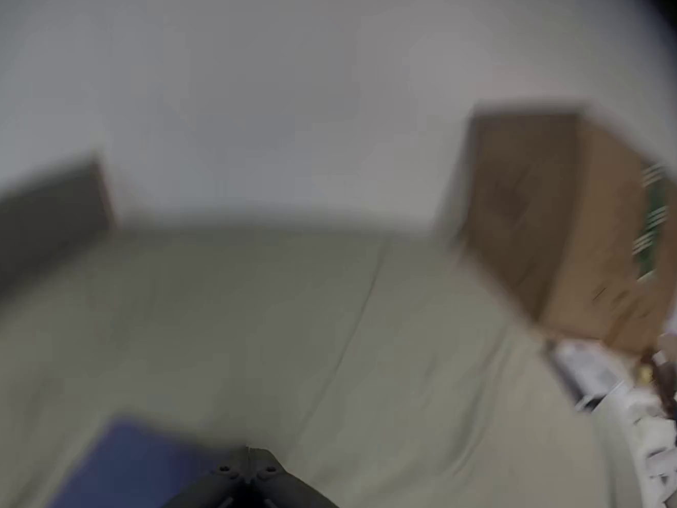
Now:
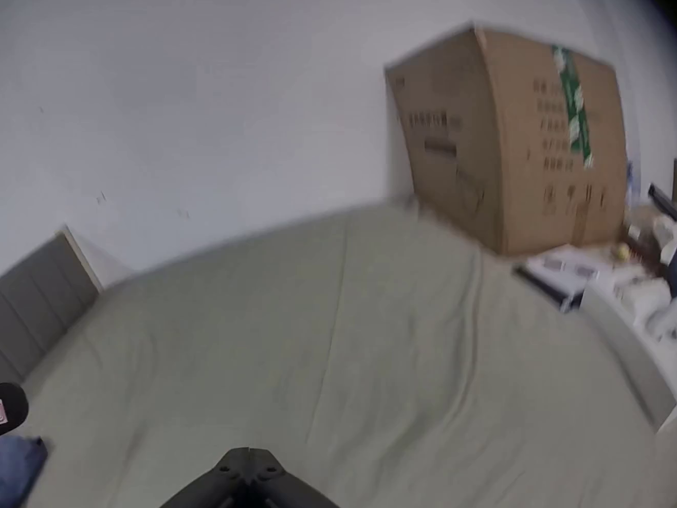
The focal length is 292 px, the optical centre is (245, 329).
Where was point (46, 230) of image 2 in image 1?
[78, 147]
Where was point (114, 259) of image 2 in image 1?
[137, 195]
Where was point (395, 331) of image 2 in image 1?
[412, 367]
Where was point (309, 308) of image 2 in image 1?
[329, 310]
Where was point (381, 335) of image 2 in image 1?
[397, 366]
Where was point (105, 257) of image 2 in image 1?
[129, 190]
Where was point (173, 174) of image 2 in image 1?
[228, 126]
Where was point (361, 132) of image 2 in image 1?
[432, 151]
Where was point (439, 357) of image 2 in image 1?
[450, 411]
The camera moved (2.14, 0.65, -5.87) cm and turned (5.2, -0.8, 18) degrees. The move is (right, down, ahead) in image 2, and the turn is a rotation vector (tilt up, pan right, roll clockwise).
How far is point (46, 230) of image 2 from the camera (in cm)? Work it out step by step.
Match in image 1: (78, 147)
Lens distortion: too large to triangulate
Estimated depth ≈ 122.2 cm
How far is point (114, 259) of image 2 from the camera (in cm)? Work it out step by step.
Match in image 1: (137, 195)
Lens distortion: too large to triangulate
Estimated depth ≈ 129.8 cm
